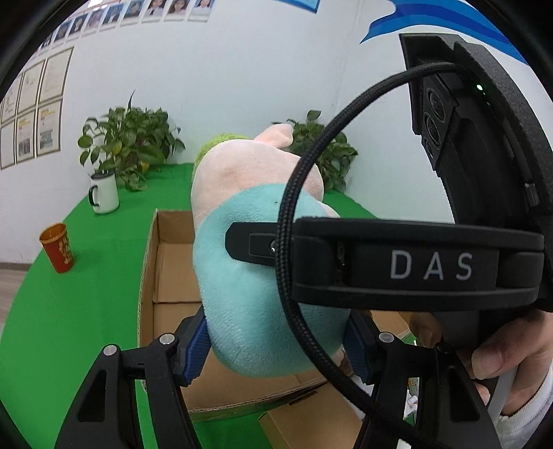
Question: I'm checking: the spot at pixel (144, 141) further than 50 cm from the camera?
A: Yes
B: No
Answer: A

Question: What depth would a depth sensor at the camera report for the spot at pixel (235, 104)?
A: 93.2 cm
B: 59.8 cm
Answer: A

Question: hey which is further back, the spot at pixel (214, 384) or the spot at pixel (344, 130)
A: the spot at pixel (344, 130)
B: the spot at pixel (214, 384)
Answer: A

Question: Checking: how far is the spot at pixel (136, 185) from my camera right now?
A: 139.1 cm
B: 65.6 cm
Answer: B

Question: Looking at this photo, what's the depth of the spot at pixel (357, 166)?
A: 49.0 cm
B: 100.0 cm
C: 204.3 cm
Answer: B

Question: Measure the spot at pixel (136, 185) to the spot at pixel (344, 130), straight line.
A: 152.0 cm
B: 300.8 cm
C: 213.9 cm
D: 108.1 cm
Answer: D

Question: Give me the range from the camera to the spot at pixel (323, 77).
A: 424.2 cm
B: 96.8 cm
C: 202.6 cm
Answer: B

